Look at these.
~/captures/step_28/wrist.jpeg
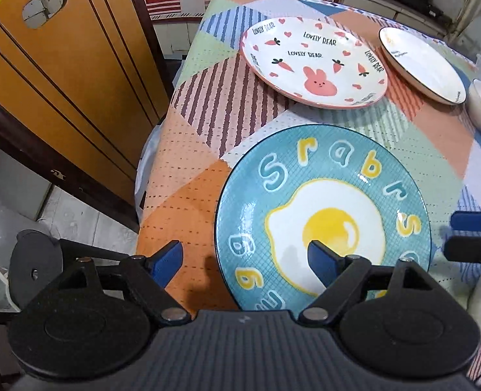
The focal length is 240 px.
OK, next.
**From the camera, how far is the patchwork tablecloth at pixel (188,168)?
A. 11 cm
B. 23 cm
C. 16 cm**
B.

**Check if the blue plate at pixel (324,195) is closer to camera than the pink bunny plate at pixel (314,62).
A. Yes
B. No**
A.

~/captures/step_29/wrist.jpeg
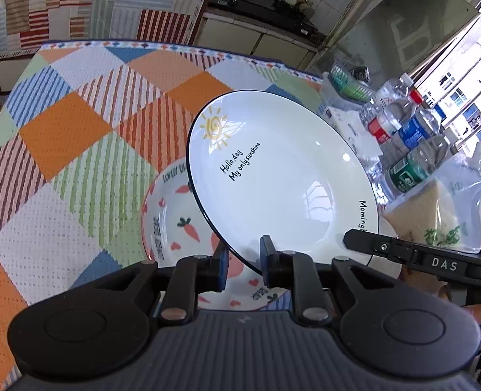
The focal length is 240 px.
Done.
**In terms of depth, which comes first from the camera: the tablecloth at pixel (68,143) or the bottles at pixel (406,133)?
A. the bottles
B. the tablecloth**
B.

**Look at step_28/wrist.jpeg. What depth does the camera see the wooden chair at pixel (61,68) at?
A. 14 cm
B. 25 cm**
B.

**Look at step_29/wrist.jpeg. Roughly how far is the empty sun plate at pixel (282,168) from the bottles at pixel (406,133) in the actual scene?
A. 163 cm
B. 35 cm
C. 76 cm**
B.

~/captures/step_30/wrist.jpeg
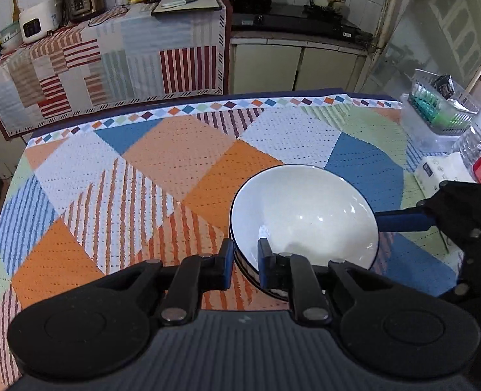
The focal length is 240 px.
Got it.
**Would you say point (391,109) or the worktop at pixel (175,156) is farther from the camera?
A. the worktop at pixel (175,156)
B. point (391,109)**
B.

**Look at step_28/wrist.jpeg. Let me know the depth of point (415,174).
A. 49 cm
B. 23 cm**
B.

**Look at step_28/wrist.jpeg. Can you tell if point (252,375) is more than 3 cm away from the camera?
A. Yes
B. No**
A.

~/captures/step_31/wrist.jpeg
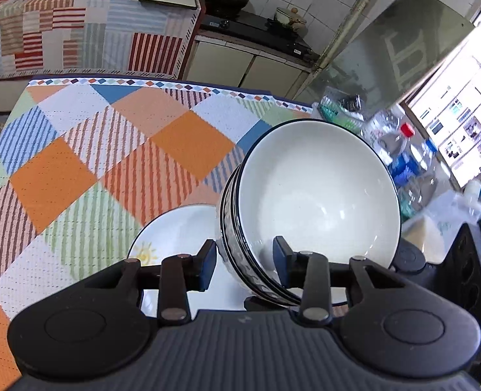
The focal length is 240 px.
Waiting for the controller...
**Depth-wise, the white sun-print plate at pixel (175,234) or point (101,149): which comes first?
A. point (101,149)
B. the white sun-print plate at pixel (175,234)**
B.

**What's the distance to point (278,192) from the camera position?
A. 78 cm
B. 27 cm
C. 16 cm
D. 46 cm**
C.

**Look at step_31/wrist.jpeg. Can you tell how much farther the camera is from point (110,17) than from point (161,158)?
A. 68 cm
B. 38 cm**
B.

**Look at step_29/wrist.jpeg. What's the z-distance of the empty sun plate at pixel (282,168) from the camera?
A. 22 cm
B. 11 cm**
A.

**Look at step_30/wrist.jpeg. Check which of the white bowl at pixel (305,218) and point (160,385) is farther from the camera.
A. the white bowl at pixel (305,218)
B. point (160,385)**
A.

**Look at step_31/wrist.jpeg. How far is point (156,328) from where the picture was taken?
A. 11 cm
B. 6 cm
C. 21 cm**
B.

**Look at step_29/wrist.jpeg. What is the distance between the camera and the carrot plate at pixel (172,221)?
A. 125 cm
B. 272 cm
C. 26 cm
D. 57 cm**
C.

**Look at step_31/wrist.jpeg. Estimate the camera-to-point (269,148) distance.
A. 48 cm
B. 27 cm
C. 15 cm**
C.

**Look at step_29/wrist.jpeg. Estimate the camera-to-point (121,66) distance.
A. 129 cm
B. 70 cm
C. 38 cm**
C.

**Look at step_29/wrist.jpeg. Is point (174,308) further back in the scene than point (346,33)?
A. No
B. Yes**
A.

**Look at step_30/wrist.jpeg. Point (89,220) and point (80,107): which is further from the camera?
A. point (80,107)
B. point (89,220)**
A.

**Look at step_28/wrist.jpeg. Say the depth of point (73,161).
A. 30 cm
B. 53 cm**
A.

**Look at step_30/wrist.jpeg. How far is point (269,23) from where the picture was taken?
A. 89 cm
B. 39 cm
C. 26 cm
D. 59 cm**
A.

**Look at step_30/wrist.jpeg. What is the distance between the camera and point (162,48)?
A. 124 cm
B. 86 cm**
B.

